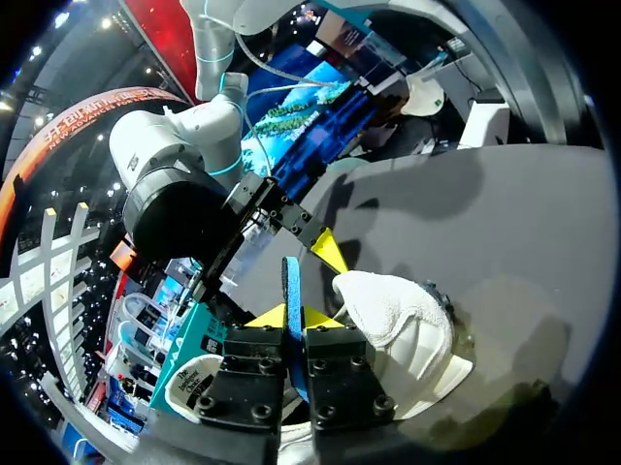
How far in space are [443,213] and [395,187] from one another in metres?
0.15

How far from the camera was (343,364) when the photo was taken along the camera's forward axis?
2.76 inches

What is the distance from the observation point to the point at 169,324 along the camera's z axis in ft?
13.79

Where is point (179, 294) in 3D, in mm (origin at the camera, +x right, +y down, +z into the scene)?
(-3572, 1872, 5001)

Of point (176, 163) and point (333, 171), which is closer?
point (176, 163)

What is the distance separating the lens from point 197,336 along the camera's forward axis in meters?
0.39

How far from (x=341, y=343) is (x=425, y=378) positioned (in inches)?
2.88

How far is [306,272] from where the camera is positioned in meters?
0.44

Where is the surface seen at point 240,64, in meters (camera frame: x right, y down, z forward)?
(-2.002, -5.395, 4.800)

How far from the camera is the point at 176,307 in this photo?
4614 mm

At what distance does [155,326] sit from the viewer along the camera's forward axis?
407.0 centimetres

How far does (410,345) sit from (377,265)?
0.19 m

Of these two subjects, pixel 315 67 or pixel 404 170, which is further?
pixel 315 67

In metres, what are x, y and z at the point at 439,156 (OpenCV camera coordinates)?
(0.235, -0.128, 0.279)

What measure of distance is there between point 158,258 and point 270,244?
2.466 ft

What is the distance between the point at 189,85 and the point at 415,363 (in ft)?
20.25

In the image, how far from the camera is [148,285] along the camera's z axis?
194.41 inches

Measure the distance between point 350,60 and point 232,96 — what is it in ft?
15.05

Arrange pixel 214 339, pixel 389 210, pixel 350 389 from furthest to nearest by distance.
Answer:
1. pixel 214 339
2. pixel 389 210
3. pixel 350 389

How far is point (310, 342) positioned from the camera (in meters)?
0.08

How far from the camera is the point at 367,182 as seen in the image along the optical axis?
1.532ft

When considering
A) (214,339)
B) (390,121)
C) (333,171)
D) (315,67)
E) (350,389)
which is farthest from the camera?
(390,121)

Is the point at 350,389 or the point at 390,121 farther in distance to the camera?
the point at 390,121
